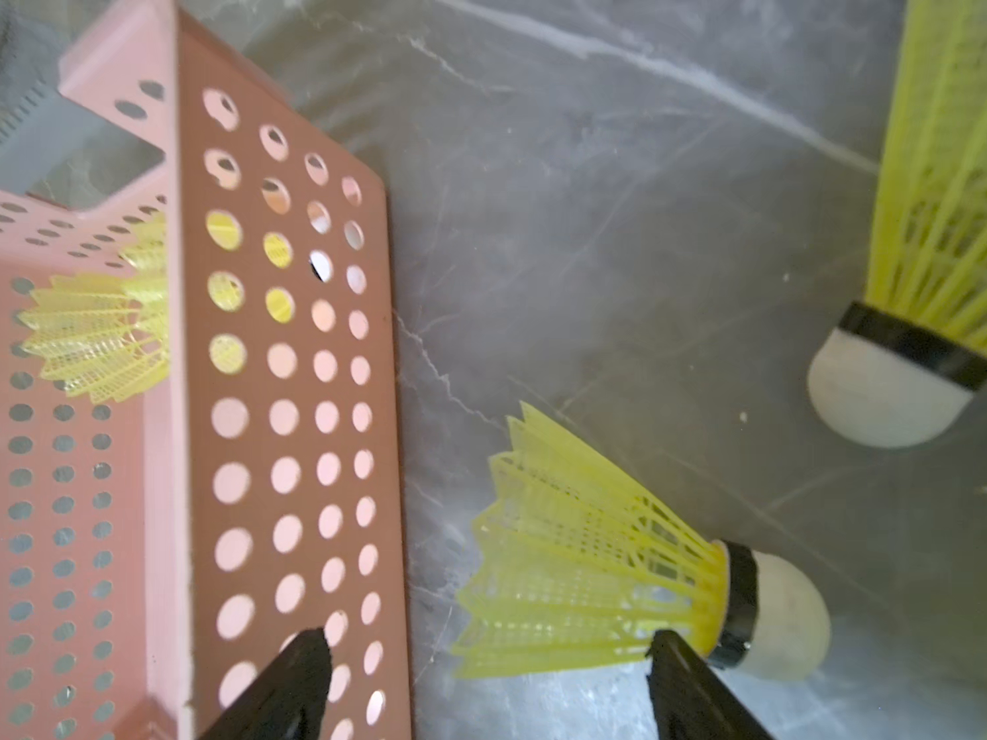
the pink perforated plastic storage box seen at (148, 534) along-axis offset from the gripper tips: 0.134 meters
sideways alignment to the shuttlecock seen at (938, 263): right by 0.087 meters
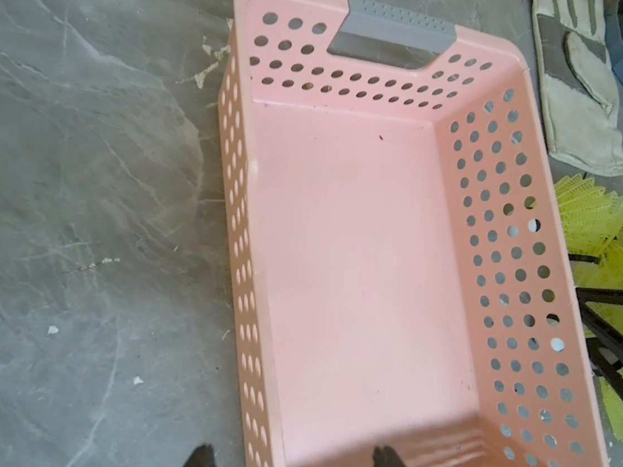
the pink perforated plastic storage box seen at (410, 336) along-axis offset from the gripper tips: 0.163 meters
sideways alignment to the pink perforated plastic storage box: right by 0.092 meters
